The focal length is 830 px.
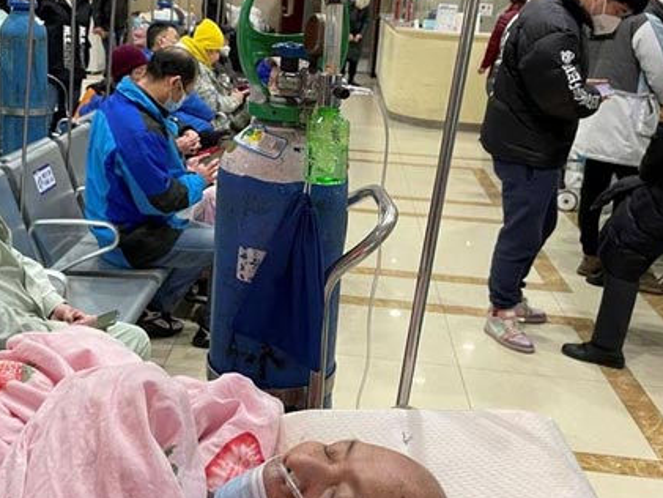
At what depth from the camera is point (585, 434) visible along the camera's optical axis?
121 inches

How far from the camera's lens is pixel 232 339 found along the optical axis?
7.09 ft

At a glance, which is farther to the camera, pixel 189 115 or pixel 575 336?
pixel 189 115

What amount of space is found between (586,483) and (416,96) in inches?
326

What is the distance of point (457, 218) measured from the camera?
18.9ft

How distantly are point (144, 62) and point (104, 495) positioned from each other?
3.68 meters

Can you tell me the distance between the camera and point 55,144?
3582 mm

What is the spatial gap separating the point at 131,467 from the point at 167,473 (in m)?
0.06

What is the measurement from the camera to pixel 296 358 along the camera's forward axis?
213 centimetres

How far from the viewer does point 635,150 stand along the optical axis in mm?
4548

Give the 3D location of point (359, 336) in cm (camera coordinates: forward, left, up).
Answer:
(367, -12, -38)

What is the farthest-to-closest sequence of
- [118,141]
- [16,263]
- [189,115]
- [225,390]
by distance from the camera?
[189,115]
[118,141]
[16,263]
[225,390]

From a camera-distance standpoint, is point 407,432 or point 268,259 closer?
point 407,432

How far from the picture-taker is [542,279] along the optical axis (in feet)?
15.4

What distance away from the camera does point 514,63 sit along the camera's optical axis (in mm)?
3402

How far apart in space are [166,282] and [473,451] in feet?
6.68

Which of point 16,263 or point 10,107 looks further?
point 10,107

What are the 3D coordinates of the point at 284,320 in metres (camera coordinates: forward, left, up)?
(2.10, 0.12, -0.18)

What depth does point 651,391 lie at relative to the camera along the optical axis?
3.45 metres

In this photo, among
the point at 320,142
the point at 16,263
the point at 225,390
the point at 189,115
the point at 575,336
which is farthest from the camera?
the point at 189,115

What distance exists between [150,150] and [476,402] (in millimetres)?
1534

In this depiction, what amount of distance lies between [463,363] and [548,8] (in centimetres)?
145

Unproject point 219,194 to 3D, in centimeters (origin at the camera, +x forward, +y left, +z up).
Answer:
(211, 29, 14)
